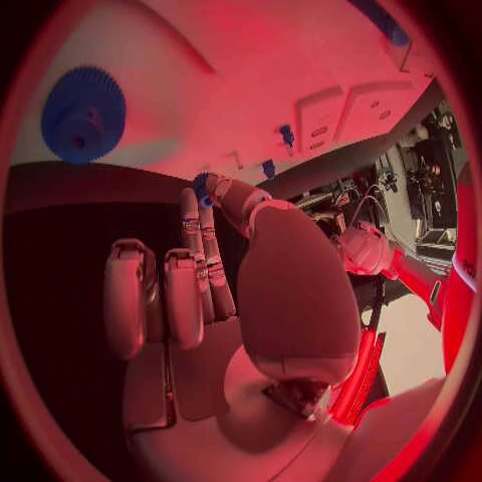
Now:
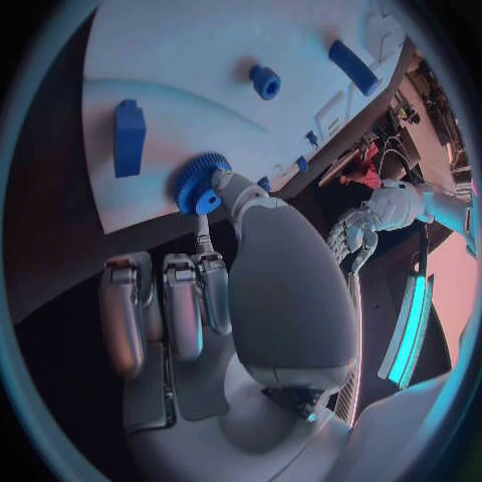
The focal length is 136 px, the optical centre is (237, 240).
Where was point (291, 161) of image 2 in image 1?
[256, 158]
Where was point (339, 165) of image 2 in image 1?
[311, 200]
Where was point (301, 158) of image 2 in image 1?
[269, 161]
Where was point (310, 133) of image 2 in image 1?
[287, 127]
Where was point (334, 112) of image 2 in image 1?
[324, 114]
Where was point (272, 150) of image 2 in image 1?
[225, 119]
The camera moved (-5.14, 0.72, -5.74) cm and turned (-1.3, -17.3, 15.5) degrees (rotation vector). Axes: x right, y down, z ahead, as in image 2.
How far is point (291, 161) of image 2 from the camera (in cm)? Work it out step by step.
Same point in image 1: (256, 158)
Lens distortion: too large to triangulate
Depth ≈ 23.8 cm
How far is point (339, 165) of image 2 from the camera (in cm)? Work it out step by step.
Same point in image 1: (311, 200)
Lens distortion: too large to triangulate
Depth ≈ 112.3 cm
